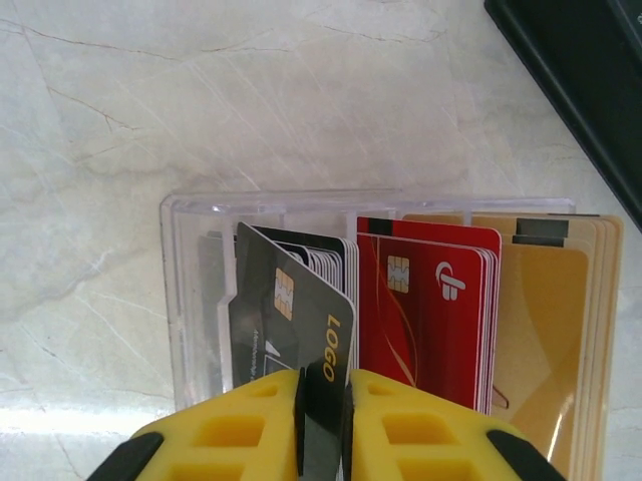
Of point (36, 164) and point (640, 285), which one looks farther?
point (640, 285)

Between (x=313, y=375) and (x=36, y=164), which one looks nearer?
(x=313, y=375)

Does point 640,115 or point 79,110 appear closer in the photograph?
point 79,110

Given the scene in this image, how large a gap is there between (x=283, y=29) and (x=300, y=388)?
125mm

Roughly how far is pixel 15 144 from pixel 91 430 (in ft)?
0.33

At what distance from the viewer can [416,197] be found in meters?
0.17

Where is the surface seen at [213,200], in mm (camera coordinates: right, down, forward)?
(-38, -15, 144)

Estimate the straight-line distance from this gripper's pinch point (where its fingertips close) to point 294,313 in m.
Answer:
0.02

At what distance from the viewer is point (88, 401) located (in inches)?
5.52

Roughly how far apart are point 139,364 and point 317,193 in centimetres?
9.2

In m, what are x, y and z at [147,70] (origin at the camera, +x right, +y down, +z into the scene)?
(-0.056, -0.058, 0.131)

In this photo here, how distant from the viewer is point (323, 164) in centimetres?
15.5

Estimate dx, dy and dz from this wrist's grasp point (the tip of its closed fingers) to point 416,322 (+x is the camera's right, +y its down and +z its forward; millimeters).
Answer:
(28, -12, 21)

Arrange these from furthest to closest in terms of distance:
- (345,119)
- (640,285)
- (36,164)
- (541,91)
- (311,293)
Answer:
(640,285) > (541,91) > (345,119) > (36,164) > (311,293)

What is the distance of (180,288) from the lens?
0.14 m

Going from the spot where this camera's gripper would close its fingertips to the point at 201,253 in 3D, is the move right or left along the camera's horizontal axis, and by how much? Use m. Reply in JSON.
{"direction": "left", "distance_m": 0.044}

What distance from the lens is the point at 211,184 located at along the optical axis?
14.3 cm

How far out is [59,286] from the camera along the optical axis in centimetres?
13.2

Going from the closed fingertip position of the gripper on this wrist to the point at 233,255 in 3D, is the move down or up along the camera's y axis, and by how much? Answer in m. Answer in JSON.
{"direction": "up", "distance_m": 0.030}

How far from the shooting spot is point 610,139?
18.8 cm

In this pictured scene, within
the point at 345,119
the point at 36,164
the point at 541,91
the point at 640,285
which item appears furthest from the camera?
the point at 640,285

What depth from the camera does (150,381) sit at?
0.15 metres

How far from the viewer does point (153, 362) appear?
0.477 feet

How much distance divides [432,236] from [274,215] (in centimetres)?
6.4

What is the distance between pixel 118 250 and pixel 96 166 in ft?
0.10

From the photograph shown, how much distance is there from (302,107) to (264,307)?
3.19 inches

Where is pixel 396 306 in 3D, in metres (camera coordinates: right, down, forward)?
(0.025, 0.020, 0.120)
